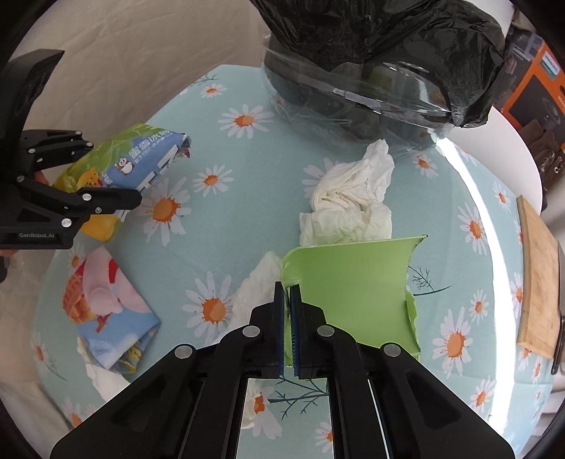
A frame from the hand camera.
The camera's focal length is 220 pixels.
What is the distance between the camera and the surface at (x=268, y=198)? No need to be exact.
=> 19 cm
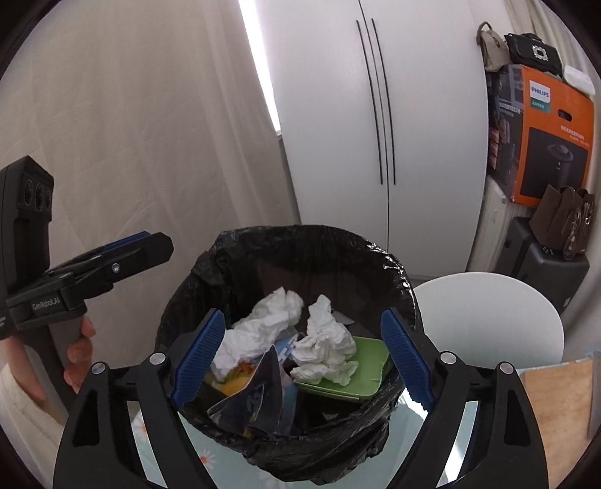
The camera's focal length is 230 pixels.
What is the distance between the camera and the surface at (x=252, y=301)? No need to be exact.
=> 31 cm
